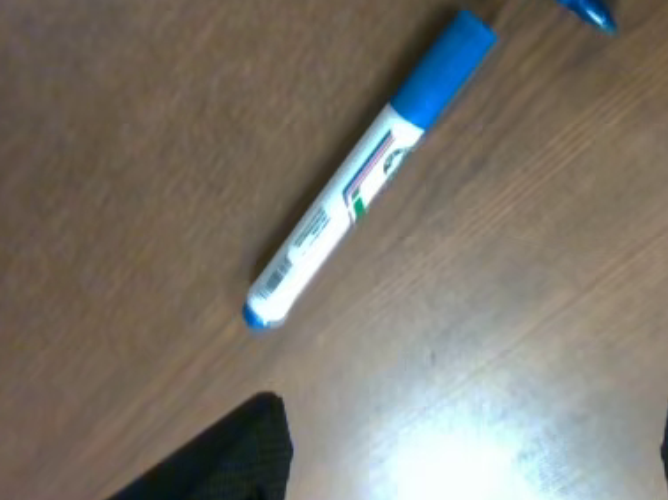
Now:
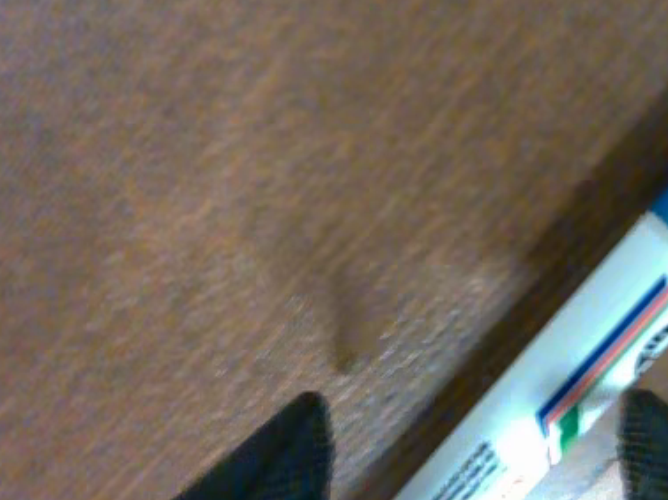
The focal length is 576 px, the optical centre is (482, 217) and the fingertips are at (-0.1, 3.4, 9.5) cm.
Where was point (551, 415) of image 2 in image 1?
[347, 193]
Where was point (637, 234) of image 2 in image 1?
[381, 113]
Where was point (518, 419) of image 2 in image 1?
[334, 195]
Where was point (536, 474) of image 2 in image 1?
[345, 223]
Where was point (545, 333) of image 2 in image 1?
[345, 158]
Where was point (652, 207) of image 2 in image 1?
[389, 100]
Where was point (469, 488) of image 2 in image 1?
[315, 228]
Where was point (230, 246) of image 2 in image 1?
[189, 121]
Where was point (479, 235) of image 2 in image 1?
[318, 115]
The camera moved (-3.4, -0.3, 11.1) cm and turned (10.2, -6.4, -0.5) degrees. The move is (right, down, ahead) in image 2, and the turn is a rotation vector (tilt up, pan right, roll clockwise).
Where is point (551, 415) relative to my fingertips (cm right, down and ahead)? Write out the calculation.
Match in image 1: (347, 193)
Lens distortion: small
Corrected for the turn = (347, 193) rotated by (-10.2, 6.4, 0.5) degrees = (413, 295)
Shift in x = 413 - 551 = -138 px
Pixels from centre = 413 - 482 = -69 px
Depth = (focal length * move right - pixels from centre * move ahead) / shift = (576 * (-3.4) - (-69) * 11.1) / (-138) = (-1958.4 - (-765.9)) / (-138) = -1192.5 / (-138) = 8.6 cm
Right of the camera = (x - centre x) * depth / focal length = (551 - 482) * 8.6 / 576 = 1.0 cm
Down from the camera = (y - centre y) * depth / focal length = (415 - 217) * 8.6 / 576 = 3.0 cm
Offset = (right, down, depth) - fingertips = (1.0, 3.0, 8.6) - (-0.1, 3.4, 9.5) = (1.1, -0.4, -0.9) cm
Is that point where the fingertips would close? yes
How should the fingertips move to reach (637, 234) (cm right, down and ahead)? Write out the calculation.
Match in image 1: (381, 113)
Lens distortion: small
Corrected for the turn = (381, 113) rotated by (-10.2, 6.4, 0.5) degrees = (448, 217)
Shift in x = 448 - 637 = -189 px
Pixels from centre = 448 - 482 = -34 px
Depth = (focal length * move right - pixels from centre * move ahead) / shift = (576 * (-3.4) - (-34) * 11.1) / (-189) = (-1958.4 - (-377.4)) / (-189) = -1581 / (-189) = 8.4 cm
Right of the camera = (x - centre x) * depth / focal length = (637 - 482) * 8.4 / 576 = 2.3 cm
Down from the camera = (y - centre y) * depth / focal length = (234 - 217) * 8.4 / 576 = 0.2 cm
Offset = (right, down, depth) - fingertips = (2.3, 0.2, 8.4) - (-0.1, 3.4, 9.5) = (2.4, -3.2, -1.1) cm
Is that point where the fingertips would close? no
